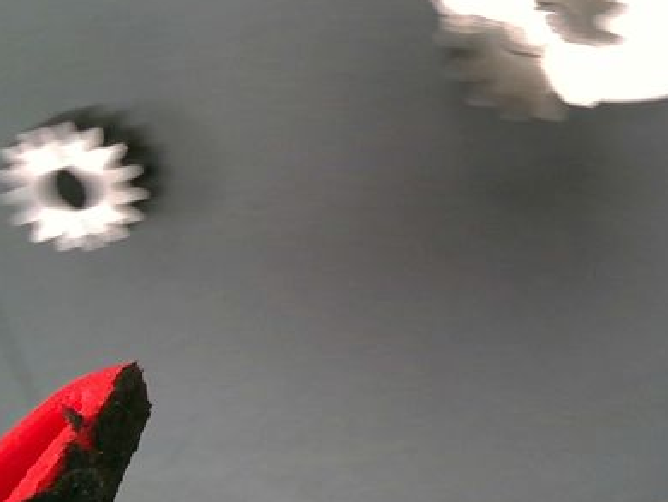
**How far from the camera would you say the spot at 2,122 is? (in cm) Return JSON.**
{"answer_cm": 23.8}

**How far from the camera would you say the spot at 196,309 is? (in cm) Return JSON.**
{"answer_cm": 26.8}

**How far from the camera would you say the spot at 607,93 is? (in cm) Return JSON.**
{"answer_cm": 21.8}

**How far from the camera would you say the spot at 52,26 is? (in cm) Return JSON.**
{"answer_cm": 22.3}

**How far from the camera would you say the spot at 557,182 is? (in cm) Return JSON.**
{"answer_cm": 23.6}

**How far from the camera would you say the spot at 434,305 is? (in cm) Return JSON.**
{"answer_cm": 26.3}

